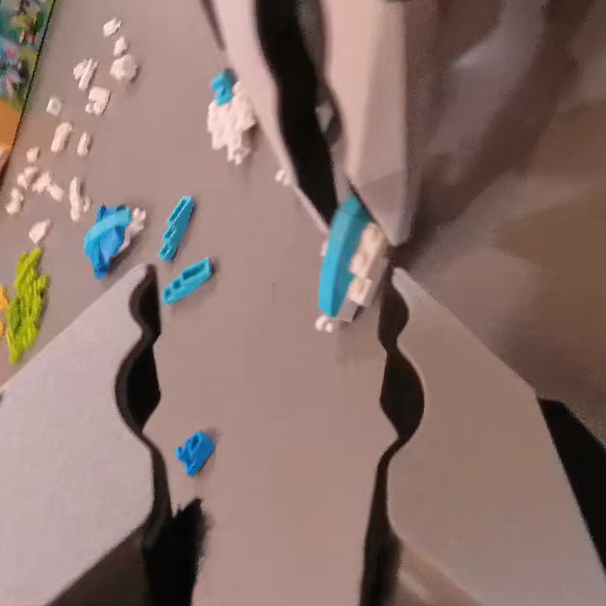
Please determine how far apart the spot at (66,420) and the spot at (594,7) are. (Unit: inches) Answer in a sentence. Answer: The distance from the spot at (66,420) to the spot at (594,7) is 7 inches.
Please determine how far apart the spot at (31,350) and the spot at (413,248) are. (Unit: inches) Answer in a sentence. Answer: The distance from the spot at (31,350) to the spot at (413,248) is 11 inches.
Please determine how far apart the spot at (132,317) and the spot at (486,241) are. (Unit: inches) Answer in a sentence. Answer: The distance from the spot at (132,317) to the spot at (486,241) is 4 inches.
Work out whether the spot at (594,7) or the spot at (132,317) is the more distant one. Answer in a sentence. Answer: Of the two, the spot at (594,7) and the spot at (132,317), the farther is the spot at (594,7).
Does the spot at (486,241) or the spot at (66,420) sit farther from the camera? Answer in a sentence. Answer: Seen from the camera, of the spot at (486,241) and the spot at (66,420) the further one is the spot at (486,241).
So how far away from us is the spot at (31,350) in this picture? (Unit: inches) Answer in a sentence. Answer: The spot at (31,350) lies at roughly 15 inches from the camera.
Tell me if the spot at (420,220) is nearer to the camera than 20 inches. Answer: yes
